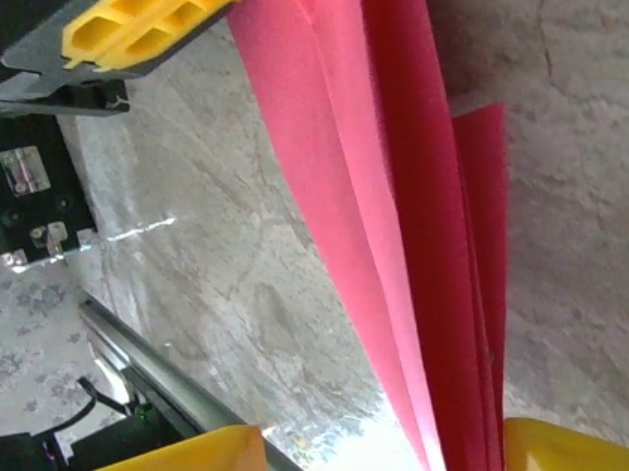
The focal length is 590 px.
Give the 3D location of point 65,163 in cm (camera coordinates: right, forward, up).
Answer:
(-18.1, 44.7, 5.3)

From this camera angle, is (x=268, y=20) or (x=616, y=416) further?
(x=268, y=20)

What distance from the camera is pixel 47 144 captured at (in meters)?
0.441

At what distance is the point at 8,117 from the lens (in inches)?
16.87

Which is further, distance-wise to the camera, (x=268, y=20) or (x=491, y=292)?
(x=268, y=20)

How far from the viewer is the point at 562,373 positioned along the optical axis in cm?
10.8

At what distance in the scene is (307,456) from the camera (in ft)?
0.784

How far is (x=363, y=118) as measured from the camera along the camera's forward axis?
0.357 ft

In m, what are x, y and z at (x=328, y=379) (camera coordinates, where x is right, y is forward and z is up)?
(0.005, 0.198, -0.048)

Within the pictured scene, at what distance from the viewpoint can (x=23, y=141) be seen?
0.433 m

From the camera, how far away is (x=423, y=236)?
0.104 meters

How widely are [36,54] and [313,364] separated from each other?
0.419 feet

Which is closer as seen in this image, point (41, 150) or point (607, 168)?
point (607, 168)

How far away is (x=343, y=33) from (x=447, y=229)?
0.042 meters

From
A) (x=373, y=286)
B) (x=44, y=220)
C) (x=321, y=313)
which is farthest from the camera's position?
(x=44, y=220)

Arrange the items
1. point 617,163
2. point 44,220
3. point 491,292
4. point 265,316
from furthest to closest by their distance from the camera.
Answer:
point 44,220, point 265,316, point 491,292, point 617,163

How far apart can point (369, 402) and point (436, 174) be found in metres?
0.100

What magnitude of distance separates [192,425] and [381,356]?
29.4cm

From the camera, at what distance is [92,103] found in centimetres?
17.7

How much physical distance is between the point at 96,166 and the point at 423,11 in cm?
33.0

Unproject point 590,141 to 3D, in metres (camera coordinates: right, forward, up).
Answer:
(0.044, 0.088, 0.015)

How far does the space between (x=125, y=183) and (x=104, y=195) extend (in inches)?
2.48

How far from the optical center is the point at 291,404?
0.776ft
